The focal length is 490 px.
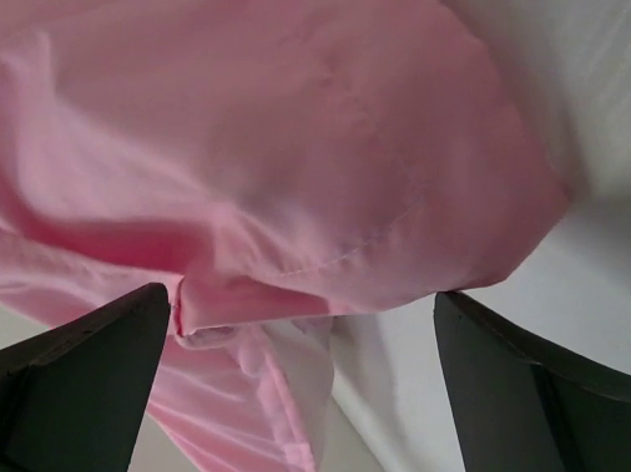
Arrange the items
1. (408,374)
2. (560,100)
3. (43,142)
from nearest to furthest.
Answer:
(560,100) < (43,142) < (408,374)

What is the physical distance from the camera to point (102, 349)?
106 millimetres

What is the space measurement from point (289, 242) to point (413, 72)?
55 millimetres

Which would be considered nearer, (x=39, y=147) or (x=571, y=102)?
(x=571, y=102)

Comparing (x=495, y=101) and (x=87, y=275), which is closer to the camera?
(x=495, y=101)

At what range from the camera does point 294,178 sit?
0.130 meters

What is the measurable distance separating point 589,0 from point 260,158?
0.271 ft

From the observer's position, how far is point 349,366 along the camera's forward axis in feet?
2.006

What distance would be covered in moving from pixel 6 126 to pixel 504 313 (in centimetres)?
20.7

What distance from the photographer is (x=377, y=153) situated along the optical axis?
12.4cm

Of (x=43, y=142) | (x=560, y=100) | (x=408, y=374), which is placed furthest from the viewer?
(x=408, y=374)

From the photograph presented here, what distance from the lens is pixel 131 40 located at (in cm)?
15.8

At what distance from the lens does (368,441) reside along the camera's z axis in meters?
0.891

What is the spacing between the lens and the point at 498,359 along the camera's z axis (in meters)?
0.096

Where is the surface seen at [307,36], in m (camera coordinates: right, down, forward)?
(-0.002, -0.057, 0.138)

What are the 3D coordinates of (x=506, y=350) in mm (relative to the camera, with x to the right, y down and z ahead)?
(36, 22, 92)

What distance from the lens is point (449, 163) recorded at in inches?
4.88

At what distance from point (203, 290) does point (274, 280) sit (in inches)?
1.26

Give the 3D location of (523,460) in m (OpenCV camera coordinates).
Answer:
(0.036, 0.039, 0.085)

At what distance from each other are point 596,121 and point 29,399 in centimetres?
12.6

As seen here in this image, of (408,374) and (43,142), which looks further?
(408,374)

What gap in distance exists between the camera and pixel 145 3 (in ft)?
0.530
